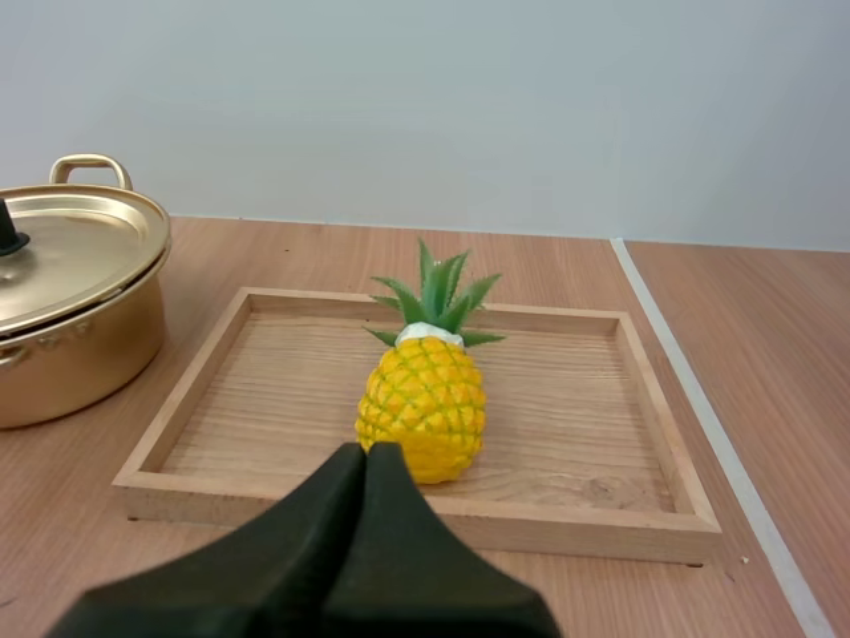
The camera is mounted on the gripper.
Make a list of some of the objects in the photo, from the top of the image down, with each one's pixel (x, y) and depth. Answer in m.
- gold metal pot: [81, 315]; 0.246 m
- yellow toy pineapple: [425, 395]; 0.217 m
- wooden tray: [585, 452]; 0.265 m

